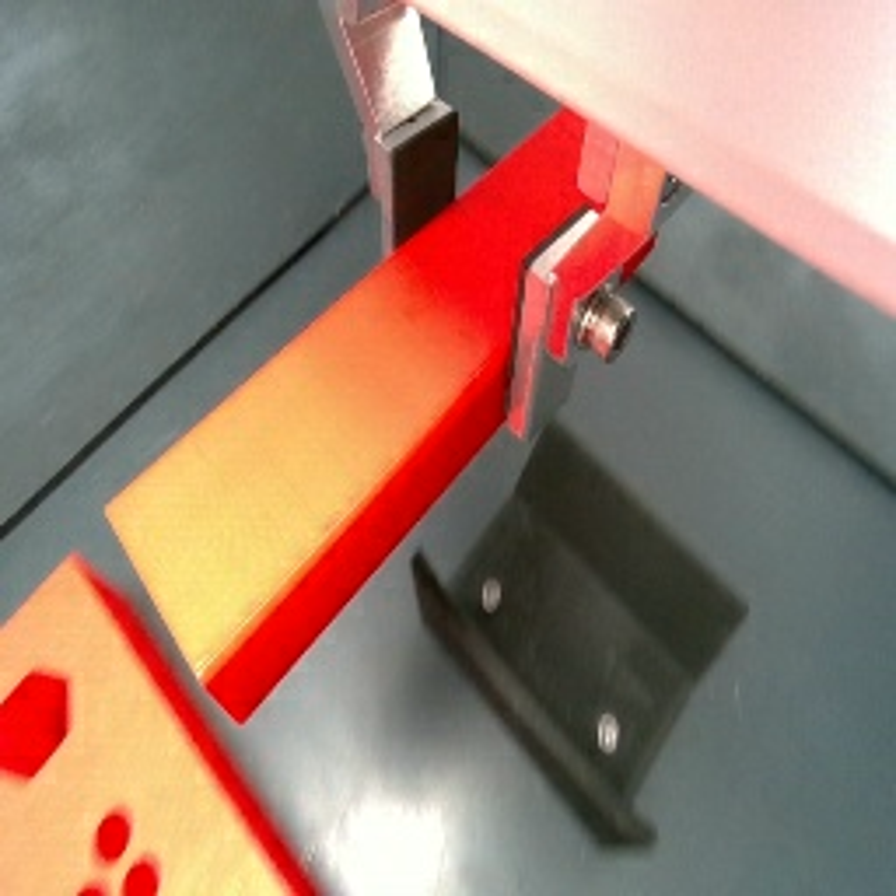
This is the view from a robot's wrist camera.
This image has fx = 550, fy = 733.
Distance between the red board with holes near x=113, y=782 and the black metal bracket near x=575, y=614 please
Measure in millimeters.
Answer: 221 millimeters
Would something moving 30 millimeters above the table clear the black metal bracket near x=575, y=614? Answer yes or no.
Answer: no
